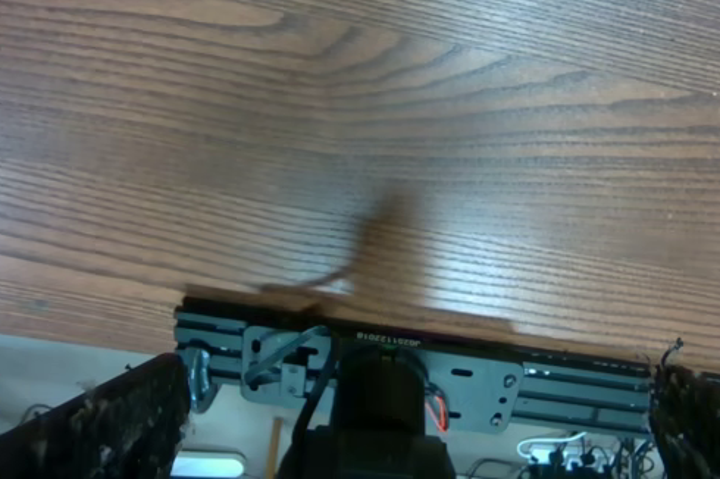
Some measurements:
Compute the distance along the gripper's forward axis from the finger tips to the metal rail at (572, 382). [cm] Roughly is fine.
Depth-wise, along the approach, the metal rail at (572, 382) lies in front of the fingers by 20 cm.

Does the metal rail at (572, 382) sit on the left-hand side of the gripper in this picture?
Nope.

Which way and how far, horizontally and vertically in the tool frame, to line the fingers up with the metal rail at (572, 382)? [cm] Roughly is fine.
In the gripper's own frame, pointing the fingers straight at the metal rail at (572, 382) calls for a shift of 11 cm to the right and 20 cm down.

